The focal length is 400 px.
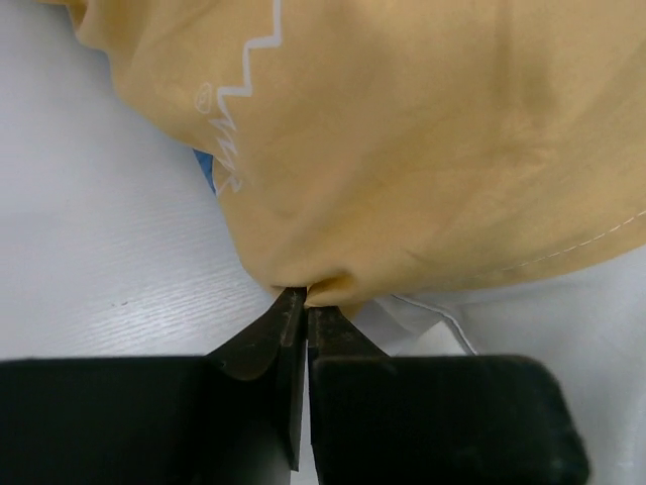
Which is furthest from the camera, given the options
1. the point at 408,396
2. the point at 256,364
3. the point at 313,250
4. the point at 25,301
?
the point at 25,301

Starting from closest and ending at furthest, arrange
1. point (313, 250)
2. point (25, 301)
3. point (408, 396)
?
point (408, 396), point (313, 250), point (25, 301)

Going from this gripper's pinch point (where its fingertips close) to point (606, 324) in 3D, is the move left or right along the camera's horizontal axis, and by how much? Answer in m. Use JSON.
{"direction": "right", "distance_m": 0.194}

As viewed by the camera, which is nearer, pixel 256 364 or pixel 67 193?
pixel 256 364

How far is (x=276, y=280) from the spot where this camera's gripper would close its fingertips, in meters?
0.01

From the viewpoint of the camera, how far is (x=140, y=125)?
274mm

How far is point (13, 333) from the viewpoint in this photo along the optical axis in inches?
9.38

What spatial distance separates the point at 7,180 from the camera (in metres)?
0.26

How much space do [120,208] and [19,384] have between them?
25.6 centimetres

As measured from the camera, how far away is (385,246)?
4.81 inches

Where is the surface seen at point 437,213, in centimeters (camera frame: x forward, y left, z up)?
(11.7, -3.3, 1.0)

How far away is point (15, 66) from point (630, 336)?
1.511 ft

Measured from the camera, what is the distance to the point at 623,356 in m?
0.26

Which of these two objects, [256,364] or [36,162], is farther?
[36,162]

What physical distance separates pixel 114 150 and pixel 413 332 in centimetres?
23.5

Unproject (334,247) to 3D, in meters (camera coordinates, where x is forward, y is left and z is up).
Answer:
(0.129, -0.003, 0.000)

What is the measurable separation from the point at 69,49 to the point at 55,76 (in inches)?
0.91

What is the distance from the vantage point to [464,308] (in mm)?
256

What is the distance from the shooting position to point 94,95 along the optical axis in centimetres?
27.5

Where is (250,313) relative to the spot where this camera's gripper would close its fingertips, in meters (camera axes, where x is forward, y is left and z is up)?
(0.109, 0.043, -0.027)

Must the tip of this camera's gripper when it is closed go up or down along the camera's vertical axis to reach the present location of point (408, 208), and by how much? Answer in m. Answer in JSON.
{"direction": "up", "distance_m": 0.028}

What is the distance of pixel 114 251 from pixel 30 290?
0.05 metres

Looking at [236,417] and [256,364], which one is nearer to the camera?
[236,417]

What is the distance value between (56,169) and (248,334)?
243 mm

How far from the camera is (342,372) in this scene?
1.34 inches

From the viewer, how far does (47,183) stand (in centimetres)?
25.9

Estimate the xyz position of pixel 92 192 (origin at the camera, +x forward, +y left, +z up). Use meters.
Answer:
(0.261, 0.156, 0.037)
